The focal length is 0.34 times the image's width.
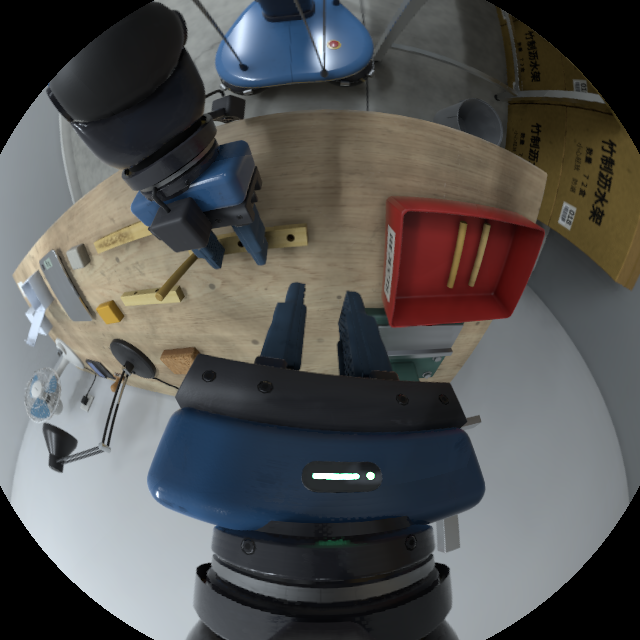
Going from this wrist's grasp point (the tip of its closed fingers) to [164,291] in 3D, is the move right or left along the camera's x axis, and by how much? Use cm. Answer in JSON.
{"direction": "left", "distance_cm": 15.3}

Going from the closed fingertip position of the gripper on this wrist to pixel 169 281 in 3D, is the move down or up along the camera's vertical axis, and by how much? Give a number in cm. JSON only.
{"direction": "up", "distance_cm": 2.8}

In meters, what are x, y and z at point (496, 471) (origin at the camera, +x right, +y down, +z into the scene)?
(0.521, 0.447, 0.375)

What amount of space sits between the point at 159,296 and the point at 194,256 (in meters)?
0.077

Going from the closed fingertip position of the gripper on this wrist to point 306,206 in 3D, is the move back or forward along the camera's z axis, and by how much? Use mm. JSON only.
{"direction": "forward", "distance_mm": 67}

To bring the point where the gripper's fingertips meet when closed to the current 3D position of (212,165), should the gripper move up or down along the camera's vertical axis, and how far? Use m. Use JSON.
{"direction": "up", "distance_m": 0.087}

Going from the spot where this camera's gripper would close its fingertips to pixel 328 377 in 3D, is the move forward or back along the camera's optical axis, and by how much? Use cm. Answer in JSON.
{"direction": "back", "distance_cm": 8.6}

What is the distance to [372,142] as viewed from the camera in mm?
166

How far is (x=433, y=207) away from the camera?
0.547 ft

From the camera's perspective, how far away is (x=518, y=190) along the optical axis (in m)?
0.167

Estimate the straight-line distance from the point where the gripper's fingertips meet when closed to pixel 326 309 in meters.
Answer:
0.172

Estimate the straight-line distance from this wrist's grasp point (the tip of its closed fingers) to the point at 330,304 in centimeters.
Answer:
16.6

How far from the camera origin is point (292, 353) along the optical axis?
0.088m

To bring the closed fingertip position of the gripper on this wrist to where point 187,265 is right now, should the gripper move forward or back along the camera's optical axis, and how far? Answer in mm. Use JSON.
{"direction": "forward", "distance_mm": 56}

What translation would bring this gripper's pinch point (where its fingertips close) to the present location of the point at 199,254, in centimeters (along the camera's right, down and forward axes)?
(-12.8, -5.7, 4.3)

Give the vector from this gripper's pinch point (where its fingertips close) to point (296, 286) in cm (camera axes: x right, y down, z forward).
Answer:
(-1.7, -1.0, -1.7)

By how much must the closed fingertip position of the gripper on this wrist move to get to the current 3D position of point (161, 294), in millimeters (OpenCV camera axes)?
(-153, -13, 15)

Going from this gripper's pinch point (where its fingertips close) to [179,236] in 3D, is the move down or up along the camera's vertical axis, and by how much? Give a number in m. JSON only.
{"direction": "up", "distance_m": 0.045}
